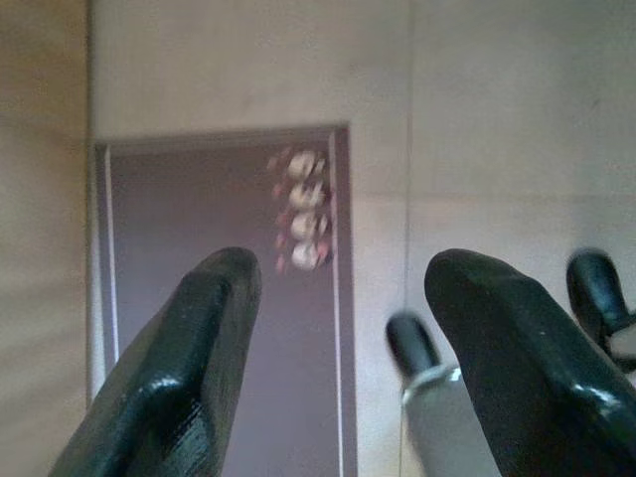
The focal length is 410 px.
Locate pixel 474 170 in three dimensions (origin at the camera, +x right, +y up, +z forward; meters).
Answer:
(0.245, 0.101, 0.634)

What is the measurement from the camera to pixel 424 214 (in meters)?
0.64

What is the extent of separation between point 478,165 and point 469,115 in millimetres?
80

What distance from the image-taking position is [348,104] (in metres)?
0.66

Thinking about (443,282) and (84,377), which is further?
(84,377)

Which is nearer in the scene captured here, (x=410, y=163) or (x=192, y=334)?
(x=192, y=334)

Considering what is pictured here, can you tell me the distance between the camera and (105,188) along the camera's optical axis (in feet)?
2.37

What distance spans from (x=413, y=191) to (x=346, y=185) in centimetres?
10.9

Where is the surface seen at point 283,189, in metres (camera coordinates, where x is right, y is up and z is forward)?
(-0.059, 0.075, 0.671)

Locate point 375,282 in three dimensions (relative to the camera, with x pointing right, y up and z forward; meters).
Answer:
(0.091, -0.078, 0.654)

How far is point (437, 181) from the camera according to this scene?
64.1cm

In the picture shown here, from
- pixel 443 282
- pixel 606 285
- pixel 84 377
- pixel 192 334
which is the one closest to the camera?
pixel 192 334

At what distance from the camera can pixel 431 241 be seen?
64.3 cm

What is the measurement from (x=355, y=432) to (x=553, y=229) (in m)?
0.46

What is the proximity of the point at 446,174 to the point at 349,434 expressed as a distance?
1.492 ft

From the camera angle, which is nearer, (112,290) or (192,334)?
(192,334)

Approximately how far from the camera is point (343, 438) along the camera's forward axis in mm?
664

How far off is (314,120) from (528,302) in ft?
2.07

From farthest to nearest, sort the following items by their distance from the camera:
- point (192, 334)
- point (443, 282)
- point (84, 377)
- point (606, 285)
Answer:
1. point (84, 377)
2. point (606, 285)
3. point (443, 282)
4. point (192, 334)

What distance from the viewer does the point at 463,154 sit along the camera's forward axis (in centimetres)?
63.5

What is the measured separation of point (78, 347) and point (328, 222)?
0.48 m

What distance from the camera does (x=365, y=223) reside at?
65.5cm

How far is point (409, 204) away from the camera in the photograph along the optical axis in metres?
0.65
